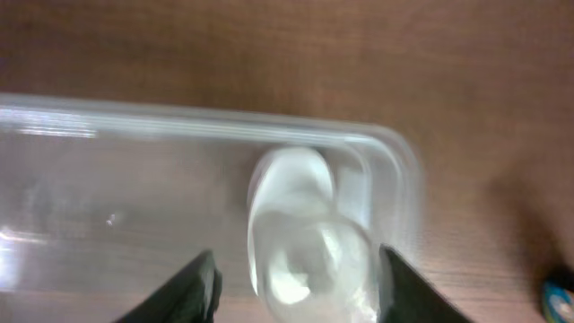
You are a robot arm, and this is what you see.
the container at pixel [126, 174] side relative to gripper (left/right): Left
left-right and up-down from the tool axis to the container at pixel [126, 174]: 111 mm to the left / 22 mm down
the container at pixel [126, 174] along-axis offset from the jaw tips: 108 mm
